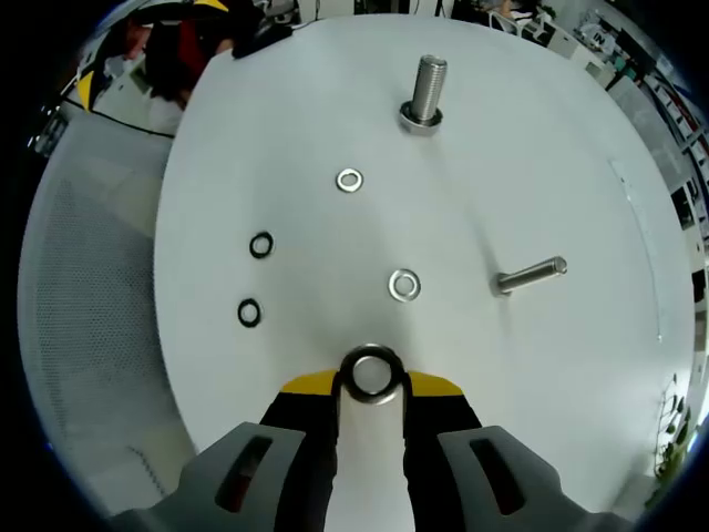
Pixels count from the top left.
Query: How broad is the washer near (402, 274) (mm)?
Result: Approximately 19 millimetres.
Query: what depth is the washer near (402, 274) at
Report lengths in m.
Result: Approximately 0.139 metres.
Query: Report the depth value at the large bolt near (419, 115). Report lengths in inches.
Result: Approximately 5.8 inches.
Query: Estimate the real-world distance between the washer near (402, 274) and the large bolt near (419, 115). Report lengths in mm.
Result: Approximately 122 millimetres.
